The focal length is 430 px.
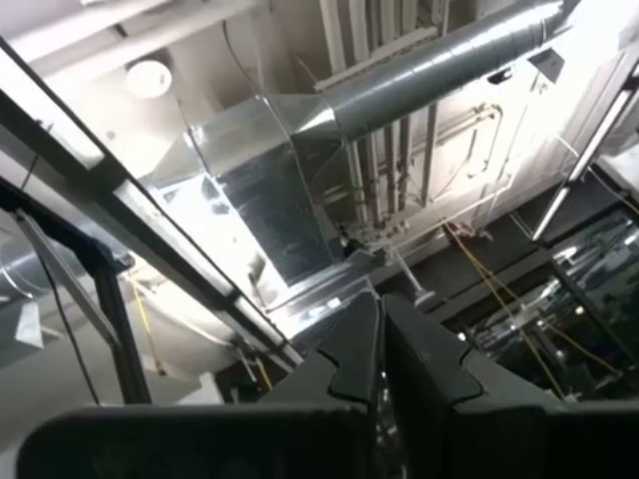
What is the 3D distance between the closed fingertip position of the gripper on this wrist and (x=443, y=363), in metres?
0.040

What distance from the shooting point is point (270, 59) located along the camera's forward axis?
2314 mm

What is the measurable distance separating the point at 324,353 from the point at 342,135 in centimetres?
234.7

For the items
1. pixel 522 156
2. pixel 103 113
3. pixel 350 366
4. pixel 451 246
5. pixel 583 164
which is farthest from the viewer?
pixel 451 246

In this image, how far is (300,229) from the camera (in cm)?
296.2

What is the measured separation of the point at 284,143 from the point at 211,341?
2845 mm

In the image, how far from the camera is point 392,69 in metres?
2.273

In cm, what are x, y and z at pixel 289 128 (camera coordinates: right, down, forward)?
(-14.8, -56.0, 220.0)

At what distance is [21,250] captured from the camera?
2.183m

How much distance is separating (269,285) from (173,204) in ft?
5.414

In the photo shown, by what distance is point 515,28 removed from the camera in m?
2.280

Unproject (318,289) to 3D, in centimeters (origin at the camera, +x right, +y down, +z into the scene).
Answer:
(-0.1, 49.9, 437.5)

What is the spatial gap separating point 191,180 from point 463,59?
1575 millimetres

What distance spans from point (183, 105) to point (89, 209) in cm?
96.6

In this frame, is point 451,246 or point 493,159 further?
point 451,246

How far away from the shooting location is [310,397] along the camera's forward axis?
0.061 meters

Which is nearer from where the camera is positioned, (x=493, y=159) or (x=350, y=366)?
(x=350, y=366)

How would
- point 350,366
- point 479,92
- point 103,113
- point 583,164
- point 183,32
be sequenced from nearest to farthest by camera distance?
point 350,366
point 183,32
point 103,113
point 479,92
point 583,164

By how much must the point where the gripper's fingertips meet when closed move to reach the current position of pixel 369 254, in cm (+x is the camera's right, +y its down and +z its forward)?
(46.0, 12.6, 400.3)

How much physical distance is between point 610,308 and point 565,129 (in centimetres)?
202.1

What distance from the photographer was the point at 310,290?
432.6 centimetres

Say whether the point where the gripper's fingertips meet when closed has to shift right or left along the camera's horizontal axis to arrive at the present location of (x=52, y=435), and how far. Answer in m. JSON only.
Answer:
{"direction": "left", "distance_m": 0.040}

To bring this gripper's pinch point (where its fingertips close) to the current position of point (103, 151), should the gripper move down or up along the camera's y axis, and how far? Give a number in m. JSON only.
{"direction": "up", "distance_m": 0.313}

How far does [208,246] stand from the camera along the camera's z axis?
109.79 inches

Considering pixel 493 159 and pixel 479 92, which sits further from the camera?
pixel 493 159

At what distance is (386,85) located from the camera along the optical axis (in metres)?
2.261

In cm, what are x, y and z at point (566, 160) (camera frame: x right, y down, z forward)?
(293.4, -94.2, 494.2)
